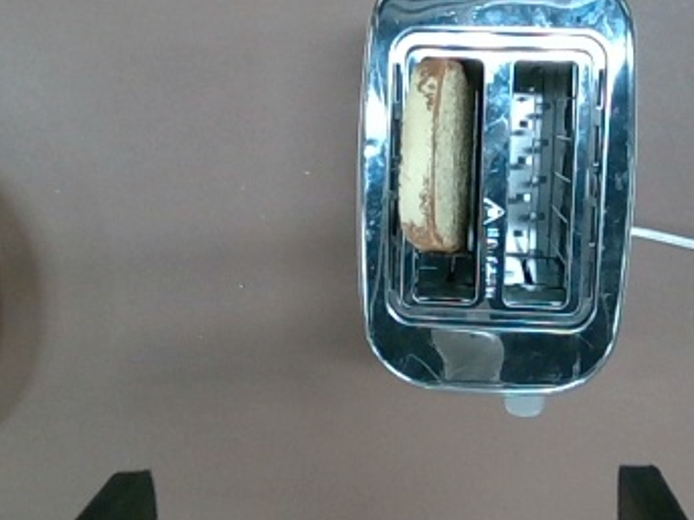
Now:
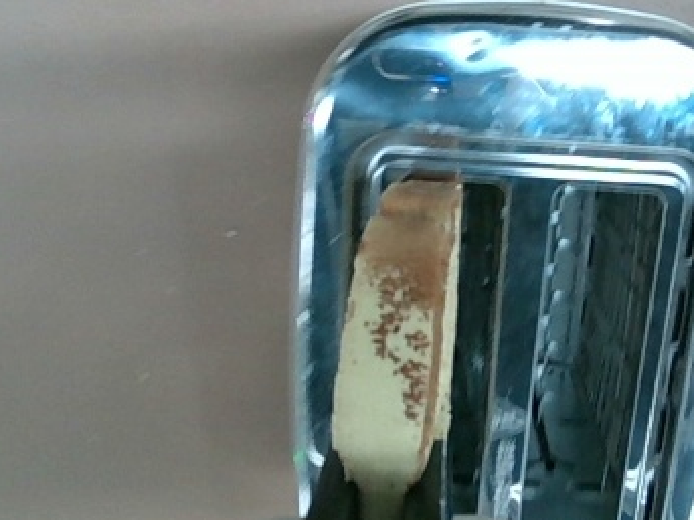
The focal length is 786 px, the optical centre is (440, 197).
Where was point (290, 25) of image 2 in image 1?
[351, 22]
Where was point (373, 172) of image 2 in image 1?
[405, 60]
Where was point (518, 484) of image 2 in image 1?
[502, 261]
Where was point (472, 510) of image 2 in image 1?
[473, 283]
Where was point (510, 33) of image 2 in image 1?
out of view
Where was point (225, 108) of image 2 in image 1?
[306, 81]
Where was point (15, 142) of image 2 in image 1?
[160, 110]
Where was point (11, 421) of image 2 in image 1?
[142, 323]
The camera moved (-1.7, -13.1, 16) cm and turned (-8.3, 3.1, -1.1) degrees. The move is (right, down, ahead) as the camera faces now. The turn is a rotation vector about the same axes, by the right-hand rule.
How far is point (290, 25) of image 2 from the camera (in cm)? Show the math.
In image 1: (351, 22)
Lens distortion: small
Corrected for the turn = (351, 22) rotated by (8.3, -3.1, 1.1) degrees = (307, -107)
Disparity in y = -107 − 25 = -132 px
Pixels from centre = -107 − 197 = -304 px
Depth = (focal length × move down − pixels from centre × move ahead) ÷ disparity = (786 × (-13.1) − (-304) × 16) ÷ (-132) = (-10296.6 − (-4864)) ÷ (-132) = -5432.6 ÷ (-132) = 41.2 cm
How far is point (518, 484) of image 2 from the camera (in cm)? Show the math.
In image 1: (502, 261)
Lens distortion: small
Corrected for the turn = (502, 261) rotated by (8.3, -3.1, 1.1) degrees = (459, 148)
Disparity in y = 148 − 484 = -336 px
Pixels from centre = 148 − 197 = -49 px
Depth = (focal length × move down − pixels from centre × move ahead) ÷ disparity = (786 × (-13.1) − (-49) × 16) ÷ (-336) = (-10296.6 − (-784)) ÷ (-336) = -9512.6 ÷ (-336) = 28.3 cm
